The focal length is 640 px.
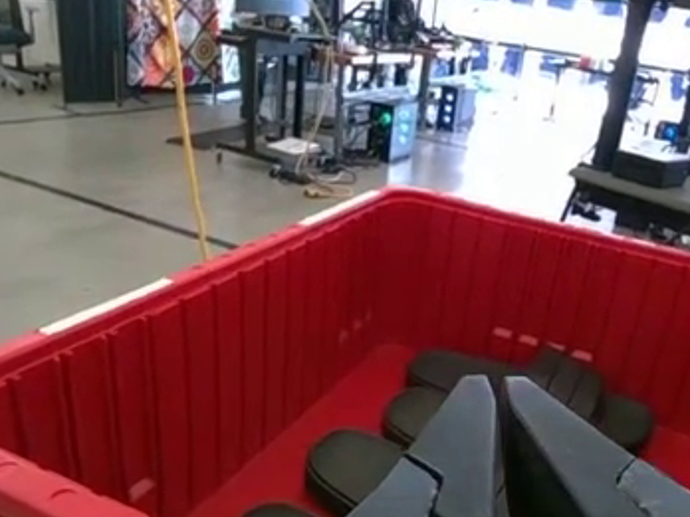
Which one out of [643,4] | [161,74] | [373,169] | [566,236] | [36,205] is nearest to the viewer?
[566,236]

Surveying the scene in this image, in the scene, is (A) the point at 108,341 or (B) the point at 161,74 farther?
(B) the point at 161,74

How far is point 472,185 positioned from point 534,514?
429.0 cm

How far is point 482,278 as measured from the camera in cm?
70.4

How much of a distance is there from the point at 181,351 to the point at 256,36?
3821mm

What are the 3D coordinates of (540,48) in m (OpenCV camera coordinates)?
(1.548, -1.665, 4.968)

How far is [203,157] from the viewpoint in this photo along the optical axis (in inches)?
176.26

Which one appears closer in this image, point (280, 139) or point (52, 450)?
point (52, 450)

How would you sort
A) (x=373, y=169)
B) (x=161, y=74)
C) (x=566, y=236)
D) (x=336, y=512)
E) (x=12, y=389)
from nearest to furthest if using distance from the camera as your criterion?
(x=12, y=389) → (x=336, y=512) → (x=566, y=236) → (x=373, y=169) → (x=161, y=74)

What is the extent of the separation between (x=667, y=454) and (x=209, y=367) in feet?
1.499

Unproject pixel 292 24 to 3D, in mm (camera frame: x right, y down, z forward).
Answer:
(-313, -1473, 4189)

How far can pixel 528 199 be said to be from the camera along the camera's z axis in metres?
4.031

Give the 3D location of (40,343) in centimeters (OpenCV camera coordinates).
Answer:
(-15.8, 4.5, 36.1)

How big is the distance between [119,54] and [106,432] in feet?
18.172

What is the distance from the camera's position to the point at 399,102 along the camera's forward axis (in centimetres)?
483.8

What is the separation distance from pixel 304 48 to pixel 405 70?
1211 mm

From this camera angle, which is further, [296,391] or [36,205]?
[36,205]

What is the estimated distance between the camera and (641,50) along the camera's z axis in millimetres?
1144

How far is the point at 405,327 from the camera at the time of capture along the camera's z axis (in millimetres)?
756

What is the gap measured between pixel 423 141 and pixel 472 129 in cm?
54.2

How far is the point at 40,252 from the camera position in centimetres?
292.2

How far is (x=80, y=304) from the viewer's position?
251.3cm

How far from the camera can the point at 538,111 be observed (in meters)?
5.069
